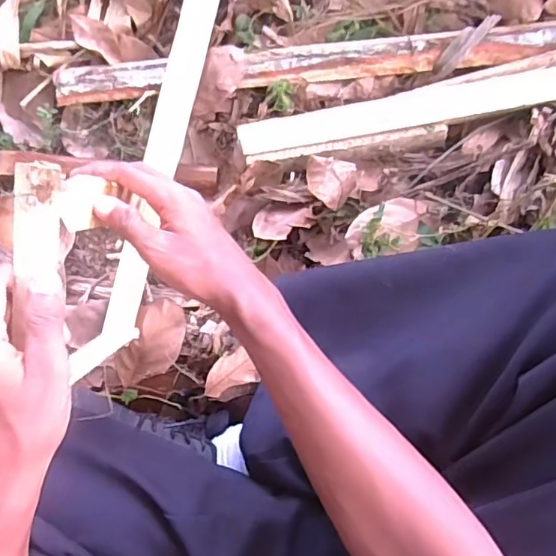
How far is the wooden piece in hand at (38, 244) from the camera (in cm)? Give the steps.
Edges: (29, 162), (22, 349)
True size ≈ 11.2 cm
Size in pixels = sqrt((29 - 22)^2 + (349 - 162)^2) = 187 px
Focal length ≈ 540 px
Depth = focal length * true size / size in pixels = 540 * 11.2 / 187 = 32.3 cm
